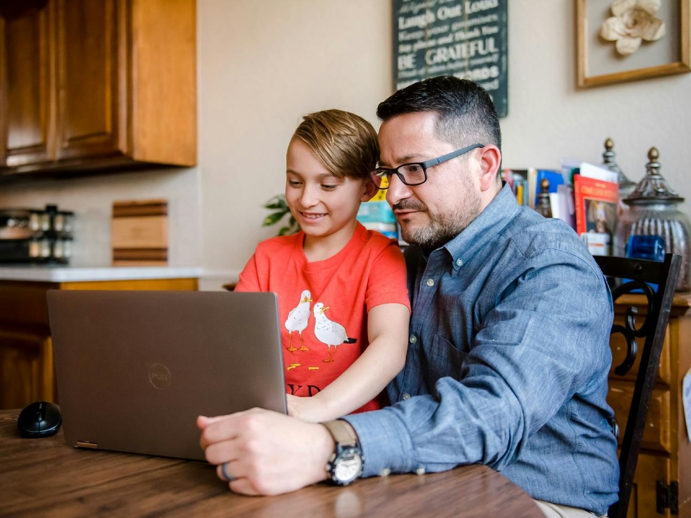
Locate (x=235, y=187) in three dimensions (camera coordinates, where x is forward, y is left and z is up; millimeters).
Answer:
(2723, 473, 308)

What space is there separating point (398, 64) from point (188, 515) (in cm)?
188

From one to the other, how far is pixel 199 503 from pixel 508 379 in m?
0.40

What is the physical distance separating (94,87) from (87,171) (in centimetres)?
53

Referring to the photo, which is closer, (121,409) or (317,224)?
(121,409)

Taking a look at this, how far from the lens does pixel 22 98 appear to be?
306 cm

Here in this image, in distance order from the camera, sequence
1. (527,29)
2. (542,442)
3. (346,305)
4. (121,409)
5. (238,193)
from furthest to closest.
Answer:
(238,193) → (527,29) → (346,305) → (542,442) → (121,409)

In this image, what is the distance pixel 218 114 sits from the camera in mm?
2788

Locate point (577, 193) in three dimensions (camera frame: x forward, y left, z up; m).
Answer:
(1.58, -0.57, 0.16)

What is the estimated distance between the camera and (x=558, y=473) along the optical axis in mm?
981

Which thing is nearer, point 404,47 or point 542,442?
point 542,442

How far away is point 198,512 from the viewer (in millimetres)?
643

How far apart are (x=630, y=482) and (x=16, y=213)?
3.04 meters

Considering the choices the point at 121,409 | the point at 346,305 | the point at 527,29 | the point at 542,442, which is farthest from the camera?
the point at 527,29

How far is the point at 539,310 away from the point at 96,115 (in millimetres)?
2390

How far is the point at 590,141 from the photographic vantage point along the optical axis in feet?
6.15

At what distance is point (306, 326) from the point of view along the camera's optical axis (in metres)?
1.20

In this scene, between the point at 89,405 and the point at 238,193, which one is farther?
the point at 238,193

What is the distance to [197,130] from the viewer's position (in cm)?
287

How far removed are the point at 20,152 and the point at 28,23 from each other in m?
0.61

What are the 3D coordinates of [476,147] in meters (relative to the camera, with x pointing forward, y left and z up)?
(1.16, -0.24, 0.20)

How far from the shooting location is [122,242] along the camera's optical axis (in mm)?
3096

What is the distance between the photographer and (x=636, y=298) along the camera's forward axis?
1.45 meters
